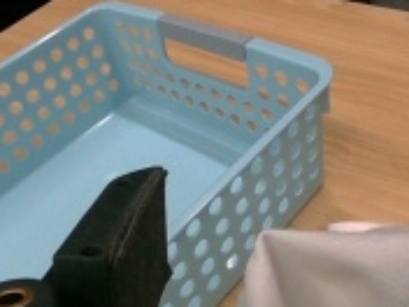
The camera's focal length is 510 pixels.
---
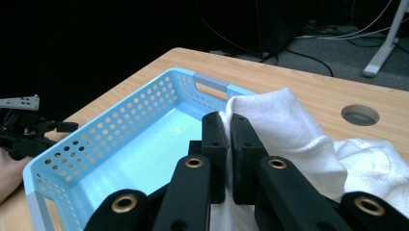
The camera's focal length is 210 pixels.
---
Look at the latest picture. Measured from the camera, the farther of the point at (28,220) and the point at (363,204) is the point at (28,220).
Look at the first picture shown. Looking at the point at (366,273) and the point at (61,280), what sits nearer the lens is the point at (61,280).
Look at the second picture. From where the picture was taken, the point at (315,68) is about 143.5 cm away.
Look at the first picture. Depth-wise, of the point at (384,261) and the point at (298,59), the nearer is the point at (384,261).
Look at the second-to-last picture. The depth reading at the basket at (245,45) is 30.1 cm.
